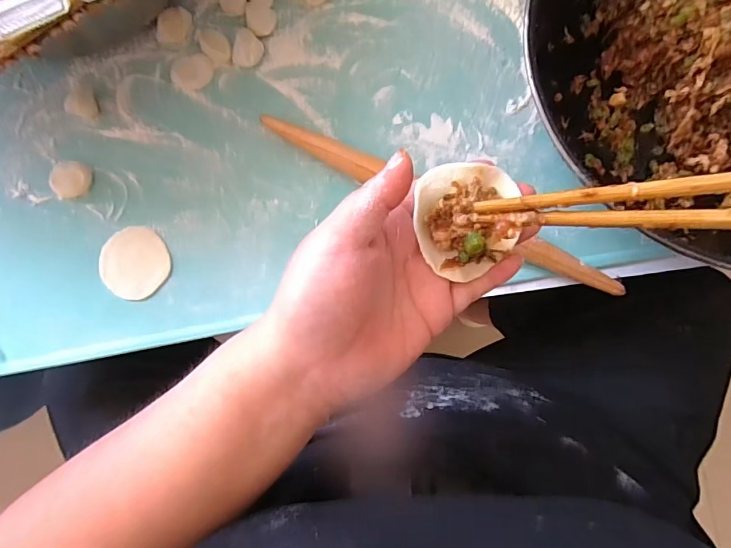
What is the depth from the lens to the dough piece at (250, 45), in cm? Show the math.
Edge pixels: (246, 28), (246, 68)
Real size across the line of sight ≈ 3.6 cm
Size in the image = 68 - 28 = 40 px
Focal length ≈ 440 px
Distance = focal length * real size / size in the image = 440 * 3.6 / 40 = 39.6 cm
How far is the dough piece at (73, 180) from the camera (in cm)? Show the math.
Edge pixels: (48, 180), (93, 180)
Real size across the line of sight ≈ 3.9 cm
Size in the image = 93 - 48 = 45 px
Distance = focal length * real size / size in the image = 440 * 3.9 / 45 = 38.1 cm
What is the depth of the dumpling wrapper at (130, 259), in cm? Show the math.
Edge pixels: (135, 226), (135, 301)
Real size across the line of sight ≈ 6.5 cm
Size in the image = 301 - 226 = 75 px
Distance = focal length * real size / size in the image = 440 * 6.5 / 75 = 38.1 cm
